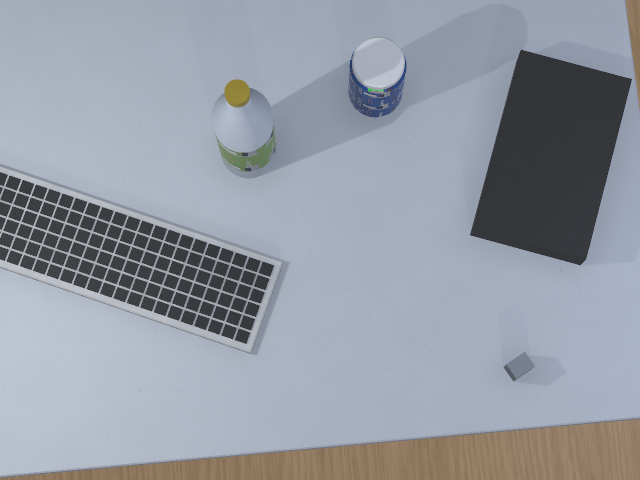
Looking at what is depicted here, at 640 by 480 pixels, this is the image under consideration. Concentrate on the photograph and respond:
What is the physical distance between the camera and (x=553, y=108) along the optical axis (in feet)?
7.26

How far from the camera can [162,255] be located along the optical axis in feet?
7.28

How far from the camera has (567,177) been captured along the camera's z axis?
7.203 feet

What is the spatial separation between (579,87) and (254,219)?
469mm

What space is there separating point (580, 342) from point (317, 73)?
20.06 inches

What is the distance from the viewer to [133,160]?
2.26 meters

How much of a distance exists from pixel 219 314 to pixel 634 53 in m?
1.12

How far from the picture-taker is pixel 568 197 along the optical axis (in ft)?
7.19

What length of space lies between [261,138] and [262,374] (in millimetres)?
333

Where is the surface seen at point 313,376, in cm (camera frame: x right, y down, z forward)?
(-0.9, 18.1, 220.2)

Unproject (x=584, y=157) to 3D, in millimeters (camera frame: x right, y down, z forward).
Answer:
(350, -109, 2200)

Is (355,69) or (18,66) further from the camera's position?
(18,66)

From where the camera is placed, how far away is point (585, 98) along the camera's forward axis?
7.267 ft

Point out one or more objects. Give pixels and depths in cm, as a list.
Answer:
- keyboard [134,261]: 221.7 cm
- jar [376,76]: 212.4 cm

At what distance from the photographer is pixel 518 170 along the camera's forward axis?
219.8 cm

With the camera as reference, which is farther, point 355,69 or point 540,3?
point 540,3

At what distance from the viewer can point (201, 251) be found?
2216 mm
